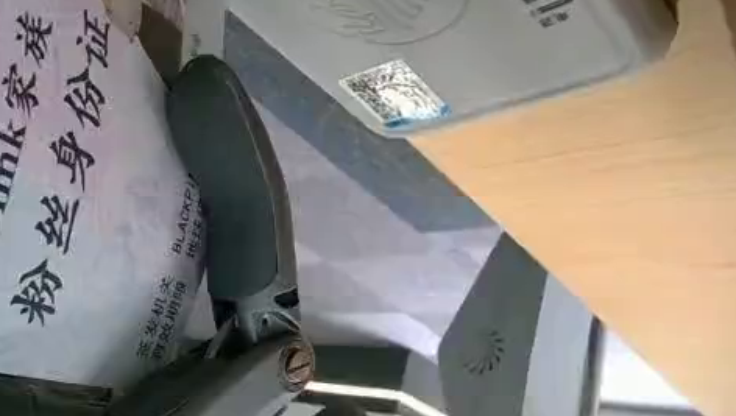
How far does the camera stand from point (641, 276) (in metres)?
0.325

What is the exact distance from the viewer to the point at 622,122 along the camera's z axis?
22.9 centimetres

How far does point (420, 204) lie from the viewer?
78.13 inches

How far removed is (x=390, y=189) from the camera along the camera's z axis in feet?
6.350

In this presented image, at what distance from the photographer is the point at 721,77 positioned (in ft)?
0.669

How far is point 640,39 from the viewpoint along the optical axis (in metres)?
0.159

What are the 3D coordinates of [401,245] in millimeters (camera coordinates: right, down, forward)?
(101, 125, 2269)

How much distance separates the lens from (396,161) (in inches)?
71.13

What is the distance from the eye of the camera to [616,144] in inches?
9.45

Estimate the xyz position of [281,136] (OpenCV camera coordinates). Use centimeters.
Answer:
(-23.7, -19.2, 181.7)

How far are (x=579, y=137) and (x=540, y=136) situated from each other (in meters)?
0.012

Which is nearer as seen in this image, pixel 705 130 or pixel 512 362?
pixel 705 130

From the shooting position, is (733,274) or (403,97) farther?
(733,274)

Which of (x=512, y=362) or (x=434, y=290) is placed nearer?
(x=512, y=362)

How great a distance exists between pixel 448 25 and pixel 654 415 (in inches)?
139.67

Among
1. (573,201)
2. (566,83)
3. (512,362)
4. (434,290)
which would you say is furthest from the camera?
(434,290)

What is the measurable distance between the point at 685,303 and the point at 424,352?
10.148 ft

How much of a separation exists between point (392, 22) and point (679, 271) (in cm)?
20.8

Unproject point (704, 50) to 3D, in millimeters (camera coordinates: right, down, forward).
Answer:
(86, -41, 195)

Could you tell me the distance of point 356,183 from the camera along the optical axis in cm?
195.9

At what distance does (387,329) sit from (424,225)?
1.174 m

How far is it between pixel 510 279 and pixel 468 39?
47.65 inches

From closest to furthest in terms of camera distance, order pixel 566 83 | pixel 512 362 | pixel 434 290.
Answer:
pixel 566 83 < pixel 512 362 < pixel 434 290
